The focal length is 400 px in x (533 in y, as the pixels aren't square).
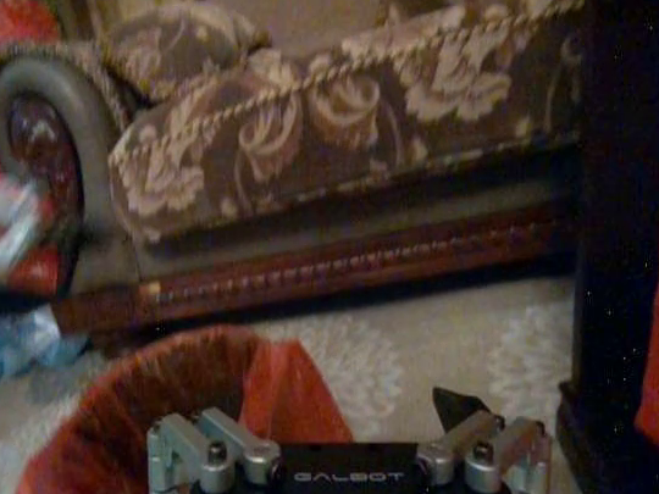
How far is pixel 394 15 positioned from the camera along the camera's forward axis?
1317 mm

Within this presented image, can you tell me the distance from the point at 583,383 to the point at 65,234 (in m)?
1.100

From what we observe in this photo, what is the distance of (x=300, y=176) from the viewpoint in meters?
0.800

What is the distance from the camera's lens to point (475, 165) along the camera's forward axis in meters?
0.775

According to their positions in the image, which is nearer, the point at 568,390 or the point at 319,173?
the point at 568,390

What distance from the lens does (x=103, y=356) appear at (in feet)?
3.523

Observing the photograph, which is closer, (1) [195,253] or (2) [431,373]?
(2) [431,373]

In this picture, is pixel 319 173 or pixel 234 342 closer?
pixel 234 342

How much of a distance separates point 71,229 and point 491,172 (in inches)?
39.01

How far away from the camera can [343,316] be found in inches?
40.03

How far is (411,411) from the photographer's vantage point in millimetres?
710

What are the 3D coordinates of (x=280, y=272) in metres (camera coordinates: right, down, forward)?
(-0.120, 0.047, 0.951)

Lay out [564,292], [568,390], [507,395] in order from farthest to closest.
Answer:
1. [564,292]
2. [507,395]
3. [568,390]

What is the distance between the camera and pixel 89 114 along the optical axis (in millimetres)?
897

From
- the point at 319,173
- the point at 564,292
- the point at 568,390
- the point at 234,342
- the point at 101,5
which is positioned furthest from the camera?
the point at 101,5

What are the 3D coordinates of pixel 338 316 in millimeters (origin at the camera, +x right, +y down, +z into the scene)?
(23, 135, 1021)

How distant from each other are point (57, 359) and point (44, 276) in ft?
0.586

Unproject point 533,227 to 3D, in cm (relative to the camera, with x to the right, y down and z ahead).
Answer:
(44.3, -3.1, 87.4)

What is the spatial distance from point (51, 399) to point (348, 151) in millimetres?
876

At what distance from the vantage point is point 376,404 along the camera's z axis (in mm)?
743

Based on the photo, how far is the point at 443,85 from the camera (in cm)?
74.9

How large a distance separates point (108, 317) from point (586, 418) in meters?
1.037

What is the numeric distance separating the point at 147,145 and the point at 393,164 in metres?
0.517
